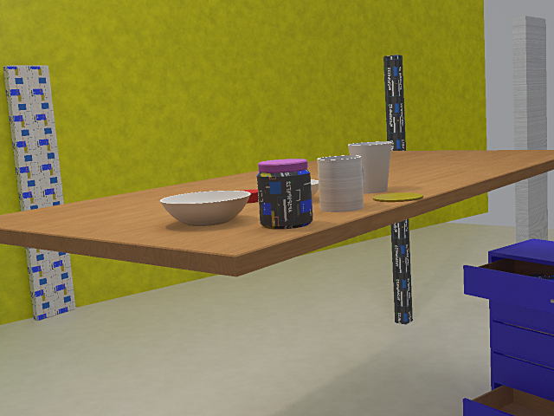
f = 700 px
The bowl at pixel (206,210) appears at a camera distance of 1.15 m.
The camera's distance to the point at (343,412) comes out to 2.55 m.
The camera is separated from the coaster at pixel (397,197) by 1.35 m.
The point at (377,181) sits 1.45 m from the camera.
The point at (304,160) sits 1.12 m from the camera.
